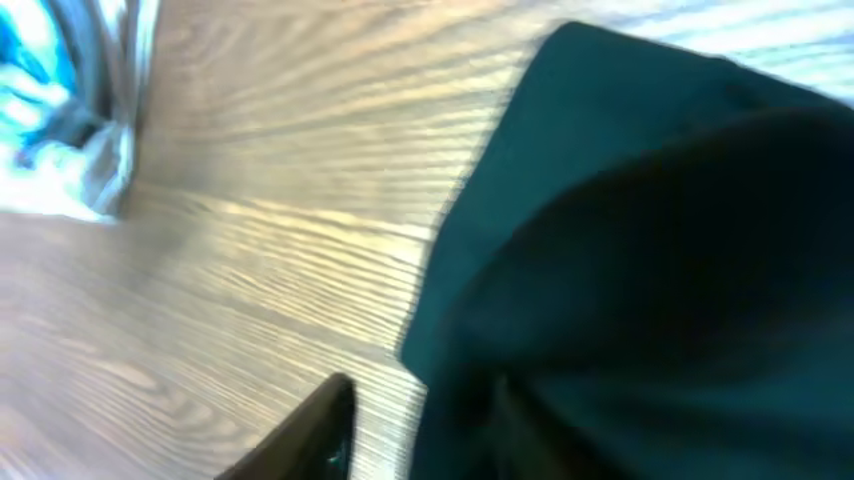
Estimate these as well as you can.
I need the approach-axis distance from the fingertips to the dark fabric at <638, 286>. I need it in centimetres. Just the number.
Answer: 7.4
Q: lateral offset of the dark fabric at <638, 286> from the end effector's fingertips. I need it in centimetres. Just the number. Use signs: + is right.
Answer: 8.4
